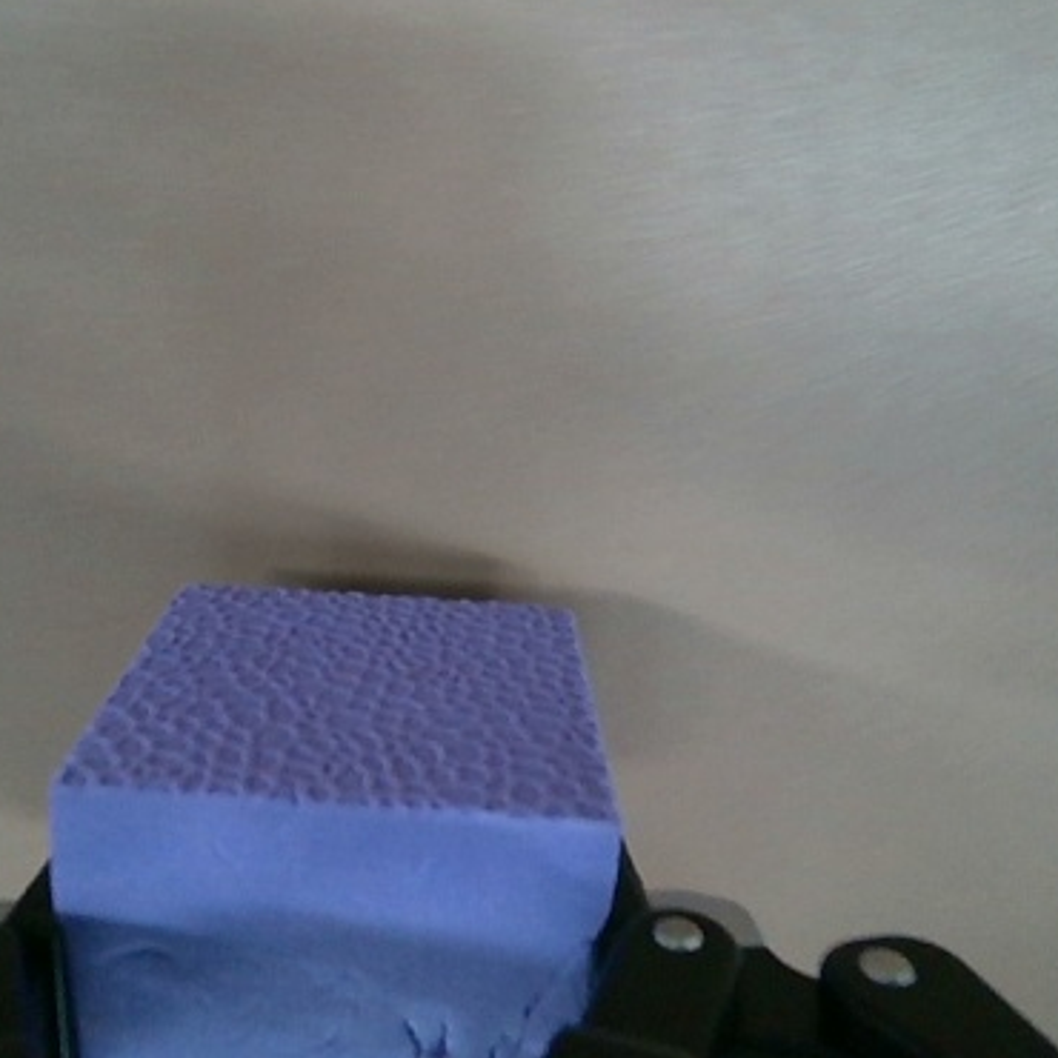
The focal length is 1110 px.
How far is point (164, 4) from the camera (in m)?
0.17
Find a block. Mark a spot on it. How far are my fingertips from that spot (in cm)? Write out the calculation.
Where the fingertips would meet: at (348, 827), depth ≈ 16.4 cm
Block: at (335, 807), depth ≈ 11.2 cm
Forward = object depth - fingertip depth = 11.2 - 16.4 = -5.2 cm
Right of the fingertips ≈ 0.2 cm
Down from the fingertips ≈ -2.1 cm
Total distance = √(forward² + right² + down²) = √((-5.2)² + 0.2² + (-2.1)²) = 5.6 cm
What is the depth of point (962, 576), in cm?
18.4
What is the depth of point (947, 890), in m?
0.20
